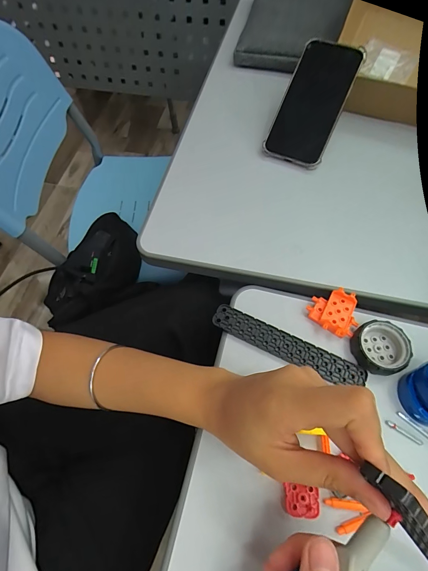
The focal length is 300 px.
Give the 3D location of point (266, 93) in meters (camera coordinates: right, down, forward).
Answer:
(0.097, -0.356, 0.562)

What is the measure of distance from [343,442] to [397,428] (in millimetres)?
135

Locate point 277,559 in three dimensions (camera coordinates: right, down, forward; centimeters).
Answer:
(3.7, 15.9, 17.6)

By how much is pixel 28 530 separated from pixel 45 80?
0.75 m

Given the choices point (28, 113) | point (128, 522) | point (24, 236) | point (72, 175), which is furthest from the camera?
point (72, 175)

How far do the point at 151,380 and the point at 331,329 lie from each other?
17.4 cm

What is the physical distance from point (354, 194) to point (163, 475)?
46.5cm

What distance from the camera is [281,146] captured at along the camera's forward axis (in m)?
0.40

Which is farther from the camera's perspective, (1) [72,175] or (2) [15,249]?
(1) [72,175]

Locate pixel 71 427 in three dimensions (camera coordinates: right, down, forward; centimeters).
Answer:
(-17.1, 17.0, 36.4)

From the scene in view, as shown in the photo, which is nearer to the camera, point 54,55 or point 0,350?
point 0,350

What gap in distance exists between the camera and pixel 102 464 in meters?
0.36

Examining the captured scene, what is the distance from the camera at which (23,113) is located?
608 mm

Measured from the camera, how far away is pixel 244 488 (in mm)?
242

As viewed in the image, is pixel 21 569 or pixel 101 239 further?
pixel 101 239

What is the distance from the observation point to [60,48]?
3.116ft

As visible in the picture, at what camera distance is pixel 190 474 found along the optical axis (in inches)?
9.70

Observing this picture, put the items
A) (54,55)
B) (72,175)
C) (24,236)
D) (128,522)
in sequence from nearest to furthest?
(128,522) < (24,236) < (54,55) < (72,175)

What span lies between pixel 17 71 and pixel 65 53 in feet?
1.63

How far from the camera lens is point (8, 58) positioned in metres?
0.57

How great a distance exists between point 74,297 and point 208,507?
44.0cm

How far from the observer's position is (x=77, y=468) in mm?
361

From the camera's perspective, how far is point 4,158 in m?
0.56
